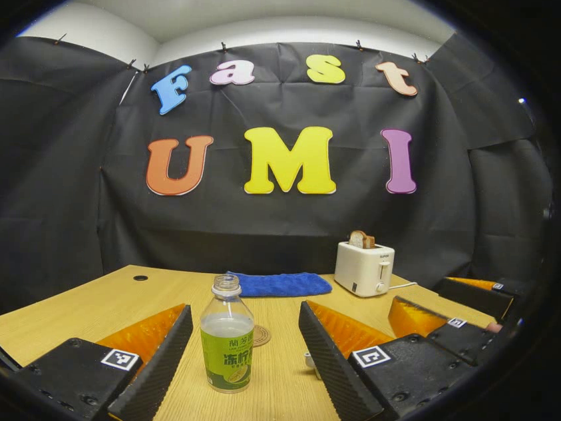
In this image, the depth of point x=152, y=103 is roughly 75.5 centimeters.
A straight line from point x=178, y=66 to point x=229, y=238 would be 103.6 centimeters long.
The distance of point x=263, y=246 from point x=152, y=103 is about 89.6 centimeters.
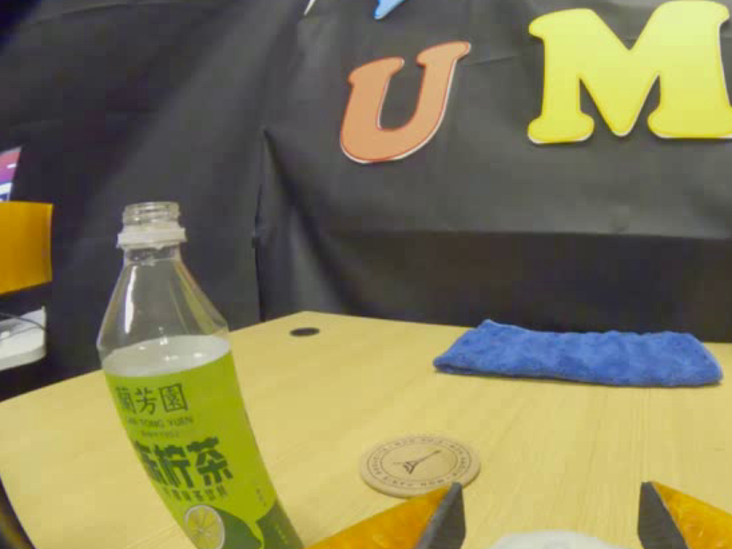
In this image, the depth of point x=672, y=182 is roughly 49.5 centimeters.
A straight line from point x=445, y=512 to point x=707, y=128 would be 66.5 centimeters long.
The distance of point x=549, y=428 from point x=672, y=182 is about 46.0 centimeters.
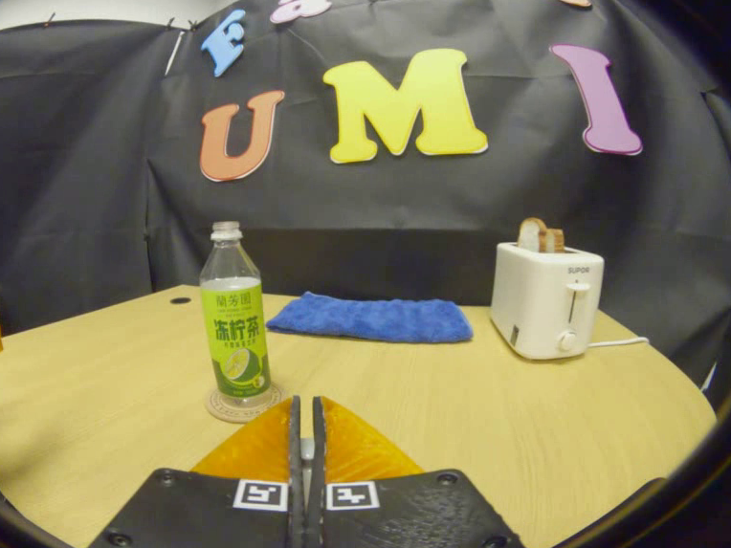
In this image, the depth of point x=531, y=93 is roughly 46.6 centimeters.
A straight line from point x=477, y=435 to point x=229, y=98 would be 112.8 centimeters long.
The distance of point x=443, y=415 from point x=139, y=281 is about 113.7 centimeters.
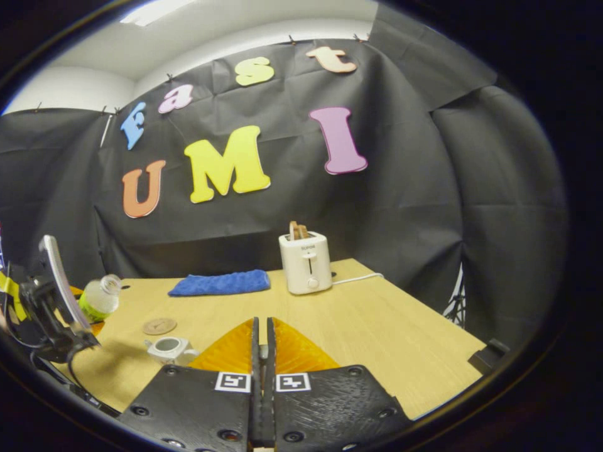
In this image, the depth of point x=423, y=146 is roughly 60.9 centimeters.
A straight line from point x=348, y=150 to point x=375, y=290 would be 52.7 centimeters long.
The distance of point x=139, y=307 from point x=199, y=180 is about 62.9 centimeters.
